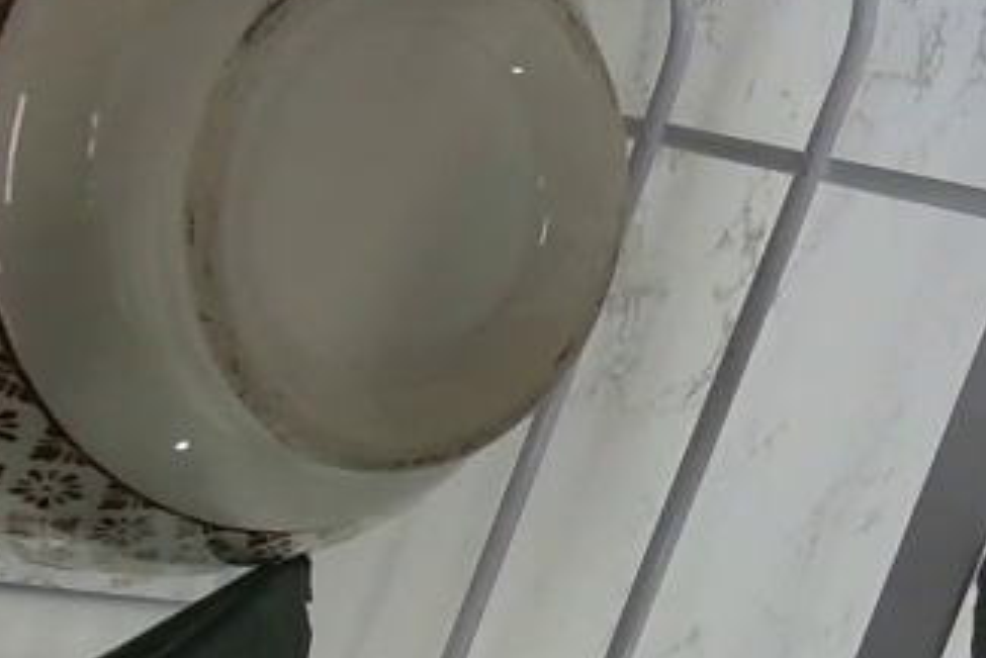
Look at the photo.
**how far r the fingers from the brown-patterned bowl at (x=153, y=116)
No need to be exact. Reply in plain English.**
Approximately 3 inches.

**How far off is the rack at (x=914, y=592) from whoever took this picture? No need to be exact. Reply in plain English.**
Depth: 6 inches.

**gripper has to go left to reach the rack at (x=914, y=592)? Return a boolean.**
False

